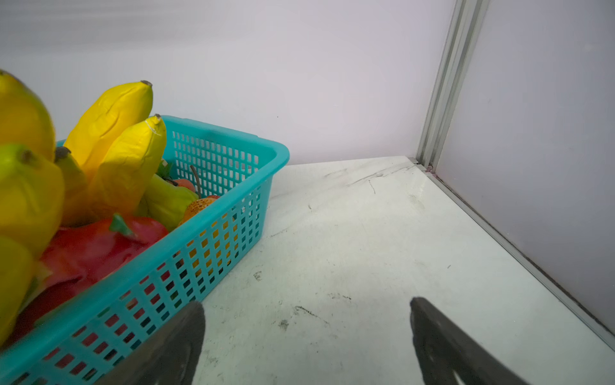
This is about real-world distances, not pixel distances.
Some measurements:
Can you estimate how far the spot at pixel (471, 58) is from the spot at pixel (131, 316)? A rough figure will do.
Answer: 503 mm
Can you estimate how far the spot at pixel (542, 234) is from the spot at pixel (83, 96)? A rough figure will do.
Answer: 668 mm
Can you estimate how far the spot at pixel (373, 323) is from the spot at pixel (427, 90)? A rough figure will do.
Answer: 388 mm
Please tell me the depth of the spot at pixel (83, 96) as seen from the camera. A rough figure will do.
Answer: 336 mm
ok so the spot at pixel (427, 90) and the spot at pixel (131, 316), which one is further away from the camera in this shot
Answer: the spot at pixel (427, 90)
